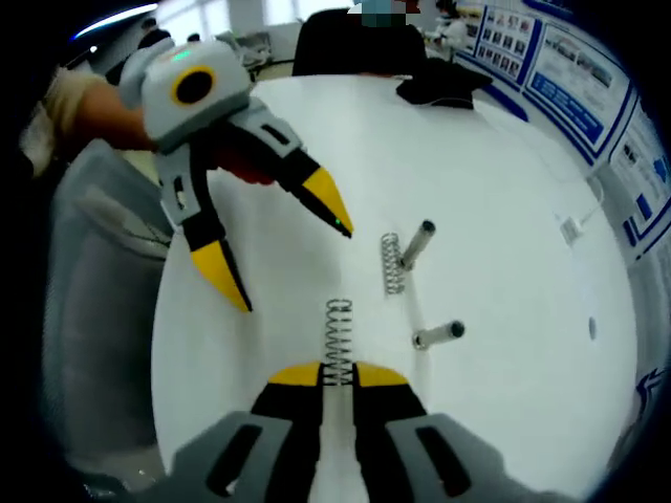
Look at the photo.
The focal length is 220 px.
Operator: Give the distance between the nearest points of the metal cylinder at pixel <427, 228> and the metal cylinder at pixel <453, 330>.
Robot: approximately 5.4 cm
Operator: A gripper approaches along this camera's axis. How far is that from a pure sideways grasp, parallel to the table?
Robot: approximately 61 degrees
